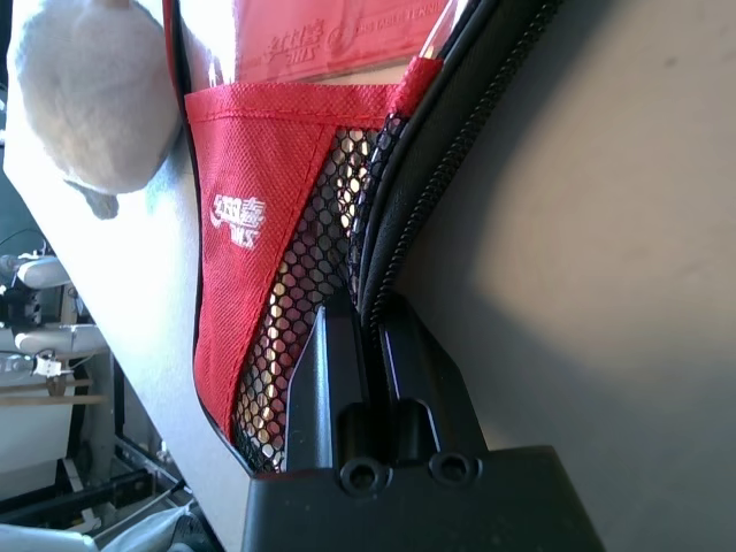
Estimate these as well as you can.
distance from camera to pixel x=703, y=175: 8.8 centimeters.
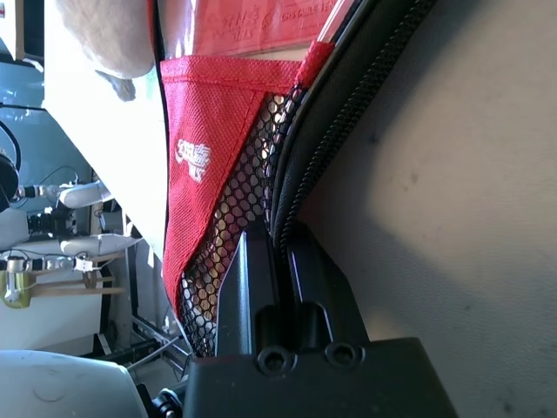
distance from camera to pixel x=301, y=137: 10.1 centimeters.
